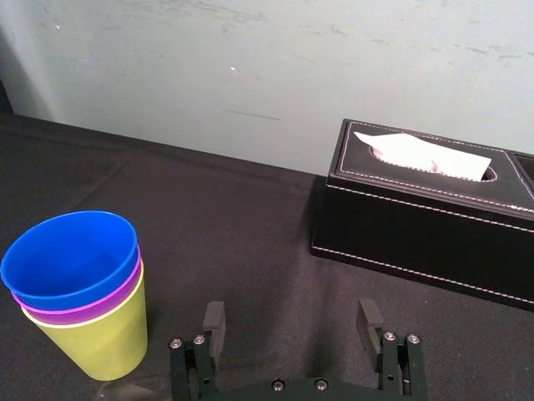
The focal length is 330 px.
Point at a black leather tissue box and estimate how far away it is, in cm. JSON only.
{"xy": [459, 234], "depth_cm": 26.9}
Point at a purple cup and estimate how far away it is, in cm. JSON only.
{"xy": [69, 317], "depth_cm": 16.0}
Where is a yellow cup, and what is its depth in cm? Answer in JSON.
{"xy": [106, 344], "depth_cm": 18.6}
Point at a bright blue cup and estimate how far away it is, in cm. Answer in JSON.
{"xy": [75, 258], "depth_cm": 20.6}
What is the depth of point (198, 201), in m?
0.382
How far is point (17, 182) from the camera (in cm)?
38.2
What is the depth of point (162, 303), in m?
0.272
